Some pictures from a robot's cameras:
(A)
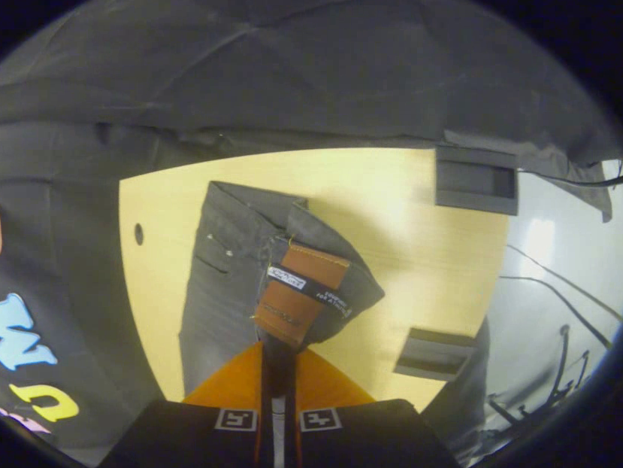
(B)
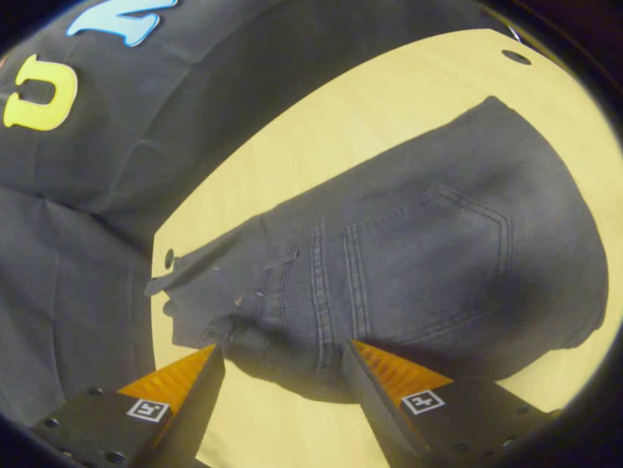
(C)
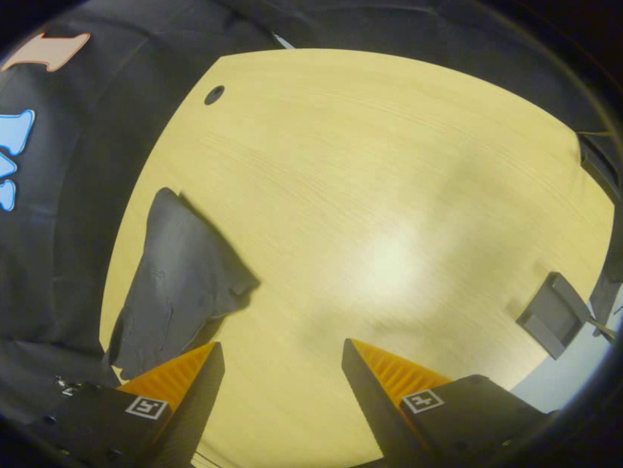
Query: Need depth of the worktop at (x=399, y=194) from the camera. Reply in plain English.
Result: That's 0.191 meters.
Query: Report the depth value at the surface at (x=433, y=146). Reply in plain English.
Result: Depth: 0.182 meters.
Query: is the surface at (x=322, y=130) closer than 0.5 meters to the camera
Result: Yes.
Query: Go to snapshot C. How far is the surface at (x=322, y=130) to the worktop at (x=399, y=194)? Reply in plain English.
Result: Around 0.117 meters, point to point.
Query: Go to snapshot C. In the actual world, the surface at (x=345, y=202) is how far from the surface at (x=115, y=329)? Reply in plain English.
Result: Around 0.534 meters, point to point.
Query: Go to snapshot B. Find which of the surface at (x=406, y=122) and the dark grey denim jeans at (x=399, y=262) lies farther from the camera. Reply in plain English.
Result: The surface at (x=406, y=122).
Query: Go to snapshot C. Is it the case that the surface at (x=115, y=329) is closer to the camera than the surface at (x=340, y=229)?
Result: No.
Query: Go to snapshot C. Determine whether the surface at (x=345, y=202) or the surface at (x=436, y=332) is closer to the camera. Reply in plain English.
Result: The surface at (x=436, y=332), by the look of it.
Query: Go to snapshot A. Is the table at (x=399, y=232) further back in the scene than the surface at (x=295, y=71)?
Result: No.
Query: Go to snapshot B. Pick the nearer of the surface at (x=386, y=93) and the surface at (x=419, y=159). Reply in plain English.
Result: It looks like the surface at (x=419, y=159) is nearer.
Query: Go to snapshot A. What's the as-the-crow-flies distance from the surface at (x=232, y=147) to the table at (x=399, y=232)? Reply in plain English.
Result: Just about 0.939 meters.
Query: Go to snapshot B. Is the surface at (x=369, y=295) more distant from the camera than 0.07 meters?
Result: Yes.
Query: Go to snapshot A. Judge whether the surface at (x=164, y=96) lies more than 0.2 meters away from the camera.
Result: Yes.
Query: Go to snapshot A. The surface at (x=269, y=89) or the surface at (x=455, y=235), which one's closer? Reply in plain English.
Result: The surface at (x=455, y=235) is closer to the camera.
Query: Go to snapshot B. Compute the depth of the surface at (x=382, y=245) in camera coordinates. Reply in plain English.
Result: I'd estimate 0.173 meters.
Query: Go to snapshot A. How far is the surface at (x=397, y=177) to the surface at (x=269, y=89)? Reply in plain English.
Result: The distance is about 0.429 meters.
